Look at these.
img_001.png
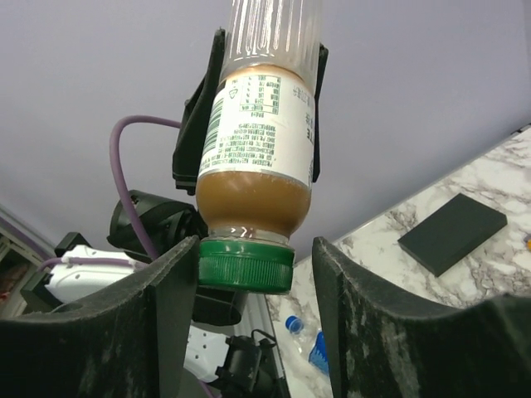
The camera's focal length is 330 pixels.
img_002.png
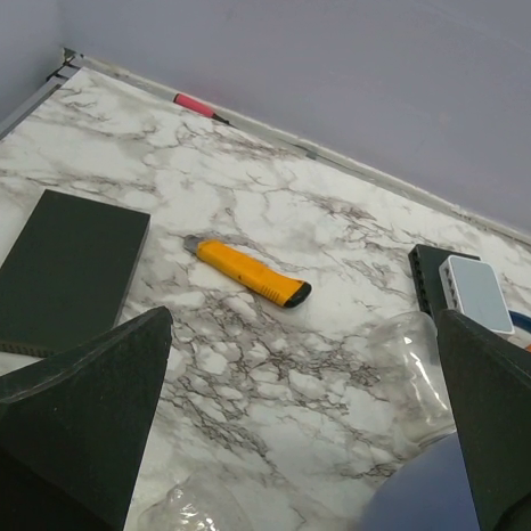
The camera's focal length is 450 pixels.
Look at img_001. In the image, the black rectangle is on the right.
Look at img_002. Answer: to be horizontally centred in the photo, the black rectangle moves right.
